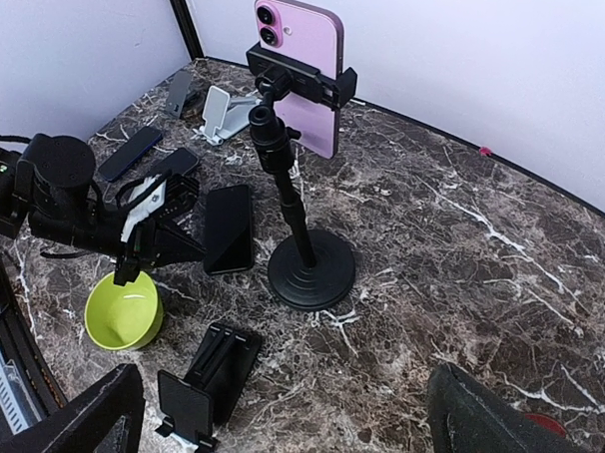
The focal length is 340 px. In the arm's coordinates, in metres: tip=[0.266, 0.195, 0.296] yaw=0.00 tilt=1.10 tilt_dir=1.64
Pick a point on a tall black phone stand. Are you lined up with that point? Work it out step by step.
Tall black phone stand: at (311, 265)
Spot straight below the gripper: (322, 423)
Offset right in the picture ≈ -0.003 m
Offset up in the picture ≈ 0.185 m
Picture right, in the arm's axes = (cos(yaw), sin(yaw)) = (cos(0.00), sin(0.00)) = (1.000, 0.000)
Picture up, in the arm's axes = (-sin(yaw), cos(yaw)) = (0.000, 1.000)
Move = offset right × picture right + offset up × picture up = -0.003 × (1.000, 0.000) + 0.185 × (0.000, 1.000) = (-0.003, 0.185) m
Target = tip + move = (0.266, 0.195) + (-0.003, 0.185) = (0.263, 0.380) m
Length of the move = √((-0.003)² + 0.185²) = 0.185 m
Lined up (within 0.02 m)? 0.185 ≥ 0.02, so no
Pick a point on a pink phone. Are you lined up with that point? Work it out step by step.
Pink phone: at (297, 29)
Spot straight below the gripper: (322, 423)
Offset right in the picture ≈ 0.011 m, after correcting for the viewing angle (in raw pixels, the point is left of the landing spot)
Offset up in the picture ≈ 0.208 m
Picture right, in the arm's axes = (cos(yaw), sin(yaw)) = (cos(0.00), sin(0.00)) = (1.000, 0.000)
Picture up, in the arm's axes = (-sin(yaw), cos(yaw)) = (0.000, 1.000)
Move = offset right × picture right + offset up × picture up = 0.011 × (1.000, 0.000) + 0.208 × (0.000, 1.000) = (0.011, 0.208) m
Target = tip + move = (0.266, 0.195) + (0.011, 0.208) = (0.277, 0.403) m
Length of the move = √(0.011² + 0.208²) = 0.208 m
Lined up (within 0.02 m)? 0.208 ≥ 0.02, so no
